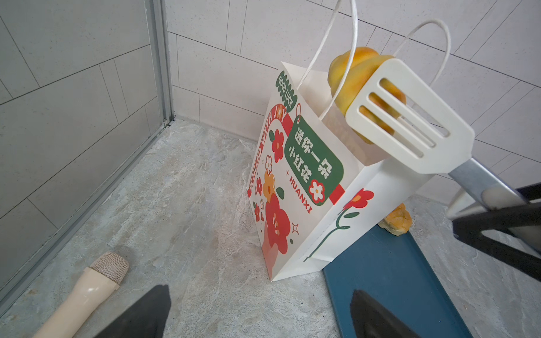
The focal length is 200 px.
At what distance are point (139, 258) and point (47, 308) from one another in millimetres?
119

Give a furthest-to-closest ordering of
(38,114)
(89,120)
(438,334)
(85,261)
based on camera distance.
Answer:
(438,334) → (89,120) → (85,261) → (38,114)

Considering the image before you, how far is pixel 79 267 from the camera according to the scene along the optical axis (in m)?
0.292

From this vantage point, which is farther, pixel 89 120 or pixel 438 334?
pixel 438 334

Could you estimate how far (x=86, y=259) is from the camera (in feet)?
0.989

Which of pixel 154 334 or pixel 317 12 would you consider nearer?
pixel 154 334

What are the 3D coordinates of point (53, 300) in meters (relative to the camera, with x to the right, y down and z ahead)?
(-0.311, 0.176, 0.256)

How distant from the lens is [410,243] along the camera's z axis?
534 millimetres

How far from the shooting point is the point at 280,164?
0.297 m

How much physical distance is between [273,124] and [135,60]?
37.8cm

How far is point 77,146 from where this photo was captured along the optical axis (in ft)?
1.147

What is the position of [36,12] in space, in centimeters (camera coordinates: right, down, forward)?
(-30.8, -19.3, 25.8)

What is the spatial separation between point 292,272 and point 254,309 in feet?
0.279

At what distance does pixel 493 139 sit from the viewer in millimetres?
578

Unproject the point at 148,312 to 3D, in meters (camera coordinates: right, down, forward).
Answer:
(-0.044, 0.049, 0.066)

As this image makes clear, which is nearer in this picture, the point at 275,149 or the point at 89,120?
the point at 275,149

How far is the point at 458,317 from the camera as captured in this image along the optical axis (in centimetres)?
42.3

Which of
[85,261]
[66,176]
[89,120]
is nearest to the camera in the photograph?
[85,261]

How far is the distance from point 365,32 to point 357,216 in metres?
0.407

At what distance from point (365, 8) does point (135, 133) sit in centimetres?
59.3

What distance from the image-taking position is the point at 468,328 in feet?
1.385

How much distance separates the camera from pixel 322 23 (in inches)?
17.90

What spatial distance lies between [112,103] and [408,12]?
0.643 m
